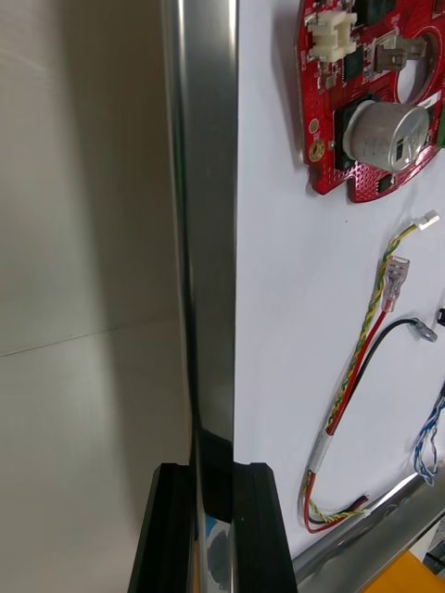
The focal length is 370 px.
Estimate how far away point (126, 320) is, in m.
0.124
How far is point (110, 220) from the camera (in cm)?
10.7
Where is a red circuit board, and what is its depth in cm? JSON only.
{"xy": [319, 104], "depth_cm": 12.3}
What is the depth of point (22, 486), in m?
0.131
